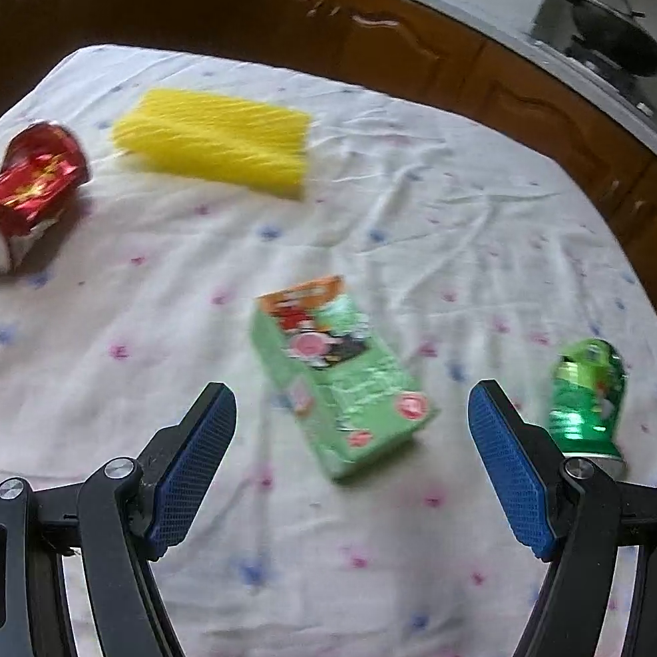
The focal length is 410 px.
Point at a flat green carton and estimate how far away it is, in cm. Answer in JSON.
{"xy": [345, 385], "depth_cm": 16.9}
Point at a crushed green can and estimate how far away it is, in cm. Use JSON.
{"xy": [585, 399], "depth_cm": 18.2}
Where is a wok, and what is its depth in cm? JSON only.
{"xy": [616, 38], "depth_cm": 74.1}
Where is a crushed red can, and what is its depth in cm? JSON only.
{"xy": [12, 200], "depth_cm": 16.5}
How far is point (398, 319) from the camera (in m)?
0.241
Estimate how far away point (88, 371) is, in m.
0.160
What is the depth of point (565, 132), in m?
0.772
